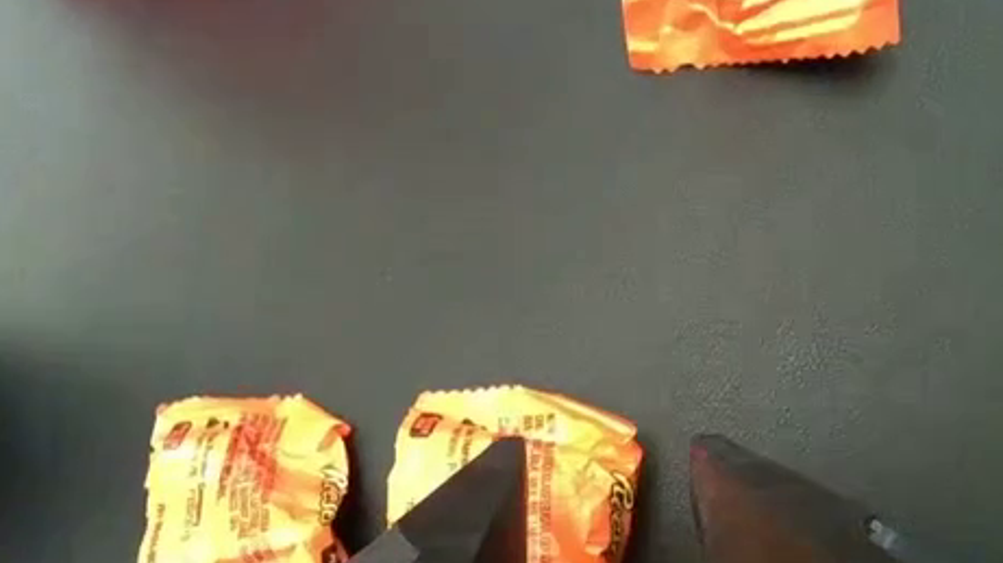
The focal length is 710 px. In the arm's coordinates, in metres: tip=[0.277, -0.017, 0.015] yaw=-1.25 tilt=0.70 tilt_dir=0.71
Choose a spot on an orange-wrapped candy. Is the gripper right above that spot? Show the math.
Orange-wrapped candy: at (566, 488)
Where the gripper would land: (620, 483)
Offset right in the image ≈ -0.009 m
Offset up in the image ≈ 0.000 m
Image right, in the arm's axes = (cos(yaw), sin(yaw)) = (cos(-1.25), sin(-1.25)) = (0.315, -0.949)
Image up, in the arm's axes = (-sin(yaw), cos(yaw)) = (0.949, 0.315)
Move = offset right * image right + offset up * image up = -0.009 * (0.315, -0.949) + 0.000 * (0.949, 0.315) = (-0.003, 0.009) m
Goal = tip + move = (0.277, -0.017) + (-0.003, 0.009) = (0.274, -0.008) m
Length of the move = sqrt((-0.003)^2 + 0.009^2) = 0.009 m
Lined up (within 0.02 m)? 0.009 < 0.02, so yes
